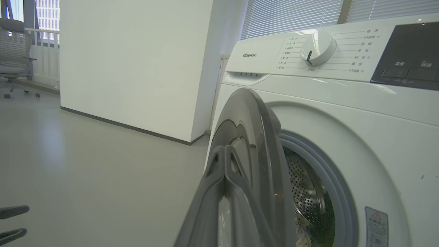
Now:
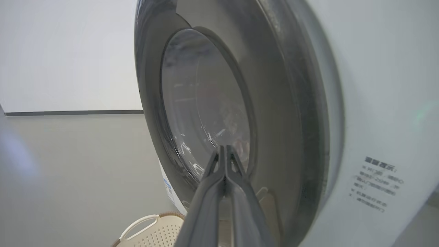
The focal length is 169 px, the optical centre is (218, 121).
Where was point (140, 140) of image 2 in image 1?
[168, 176]
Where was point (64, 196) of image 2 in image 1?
[95, 217]
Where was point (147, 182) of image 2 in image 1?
[171, 227]
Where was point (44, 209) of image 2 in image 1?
[74, 227]
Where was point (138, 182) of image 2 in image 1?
[162, 224]
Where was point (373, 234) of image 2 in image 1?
out of view
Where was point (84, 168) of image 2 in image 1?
[116, 193]
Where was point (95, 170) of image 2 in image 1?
[125, 198]
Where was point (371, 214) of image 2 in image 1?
out of view
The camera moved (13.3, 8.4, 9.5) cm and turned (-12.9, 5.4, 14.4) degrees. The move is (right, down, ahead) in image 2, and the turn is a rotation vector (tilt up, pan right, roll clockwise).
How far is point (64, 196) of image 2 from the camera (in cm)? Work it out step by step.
Same point in image 1: (95, 217)
Lens distortion: too large to triangulate
Depth ~ 69.5 cm
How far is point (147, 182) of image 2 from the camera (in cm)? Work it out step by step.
Same point in image 1: (171, 227)
Lens distortion: small
With the camera's turn undone = (171, 227) rotated by (12.9, -5.4, -14.4) degrees = (181, 191)
Parallax in x = 181 - 147 = 34 px
Pixels from centre = 181 - 218 = -37 px
Depth = (focal length * move right - pixels from centre * move ahead) / parallax = (169 * 13.3 - (-37) * 9.5) / 34 = (2247.7 - (-351.5)) / 34 = 2599.2 / 34 = 76.4 cm
